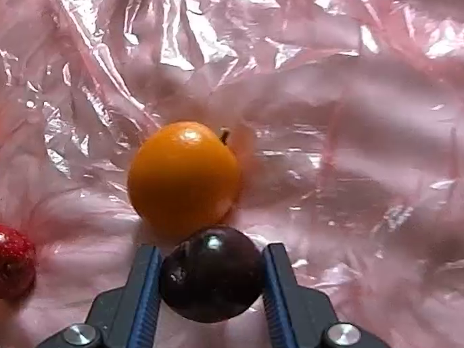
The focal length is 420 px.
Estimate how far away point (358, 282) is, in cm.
12.3
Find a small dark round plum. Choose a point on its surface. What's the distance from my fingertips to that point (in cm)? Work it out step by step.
Where the fingertips would meet: at (214, 262), depth ≈ 12.9 cm
Small dark round plum: at (212, 278), depth ≈ 10.0 cm
Forward = object depth − fingertip depth = 10.0 − 12.9 = -2.9 cm
Right of the fingertips ≈ -0.1 cm
Down from the fingertips ≈ -0.4 cm
Distance = √(forward² + right² + down²) = √((-2.9)² + (-0.1)² + (-0.4)²) = 2.9 cm
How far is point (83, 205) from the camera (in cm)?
17.2
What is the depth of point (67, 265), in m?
0.16
